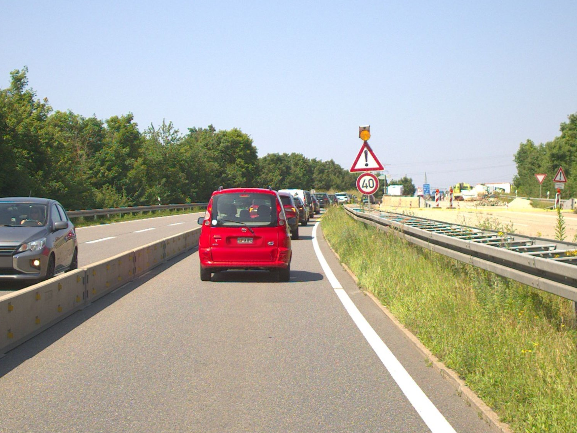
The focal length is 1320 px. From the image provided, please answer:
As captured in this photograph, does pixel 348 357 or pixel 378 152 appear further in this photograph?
pixel 378 152

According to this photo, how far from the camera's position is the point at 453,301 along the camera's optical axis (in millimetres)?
14989

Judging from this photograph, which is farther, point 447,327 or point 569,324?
point 447,327

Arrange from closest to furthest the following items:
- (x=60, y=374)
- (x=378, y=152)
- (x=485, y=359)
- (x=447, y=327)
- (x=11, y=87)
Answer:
(x=485, y=359) < (x=60, y=374) < (x=447, y=327) < (x=378, y=152) < (x=11, y=87)

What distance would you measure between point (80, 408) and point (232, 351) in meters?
3.71

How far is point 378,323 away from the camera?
52.1ft

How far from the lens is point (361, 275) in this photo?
24.8 meters

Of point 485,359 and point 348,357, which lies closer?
point 485,359

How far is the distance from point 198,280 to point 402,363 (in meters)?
11.6

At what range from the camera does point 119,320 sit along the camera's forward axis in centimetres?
1613

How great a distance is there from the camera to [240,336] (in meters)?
14.4

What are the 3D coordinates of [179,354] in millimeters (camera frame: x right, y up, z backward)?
(-1058, -1328, -12754)

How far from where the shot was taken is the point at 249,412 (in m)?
9.43

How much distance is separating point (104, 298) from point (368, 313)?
12.8ft

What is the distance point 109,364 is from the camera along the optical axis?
12051 millimetres

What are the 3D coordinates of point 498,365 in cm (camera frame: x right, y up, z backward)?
(160, -113, -1004)

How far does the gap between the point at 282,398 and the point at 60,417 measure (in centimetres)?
179

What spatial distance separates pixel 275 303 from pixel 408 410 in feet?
30.6

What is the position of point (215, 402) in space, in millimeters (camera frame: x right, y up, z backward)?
(-553, -1387, -9910)

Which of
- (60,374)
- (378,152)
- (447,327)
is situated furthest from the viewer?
(378,152)

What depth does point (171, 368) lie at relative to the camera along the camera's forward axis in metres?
11.7

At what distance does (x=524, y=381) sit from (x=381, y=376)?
2.24 metres

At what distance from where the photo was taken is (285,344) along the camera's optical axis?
1365 centimetres
